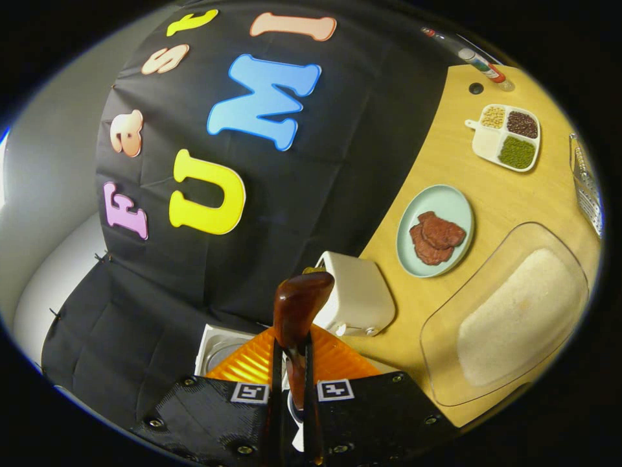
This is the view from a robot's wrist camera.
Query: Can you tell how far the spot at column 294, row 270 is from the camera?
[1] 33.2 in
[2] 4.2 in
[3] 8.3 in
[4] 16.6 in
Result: [1]
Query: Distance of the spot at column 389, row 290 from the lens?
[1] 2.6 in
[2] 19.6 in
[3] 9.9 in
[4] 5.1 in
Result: [2]
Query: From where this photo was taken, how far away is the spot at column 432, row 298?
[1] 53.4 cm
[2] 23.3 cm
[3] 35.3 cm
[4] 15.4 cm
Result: [3]
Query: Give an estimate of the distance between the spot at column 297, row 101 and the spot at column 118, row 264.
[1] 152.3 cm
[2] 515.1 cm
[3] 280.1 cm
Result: [1]
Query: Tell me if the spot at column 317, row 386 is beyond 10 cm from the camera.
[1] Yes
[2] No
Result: [2]
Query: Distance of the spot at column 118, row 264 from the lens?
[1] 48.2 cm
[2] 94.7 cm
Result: [2]
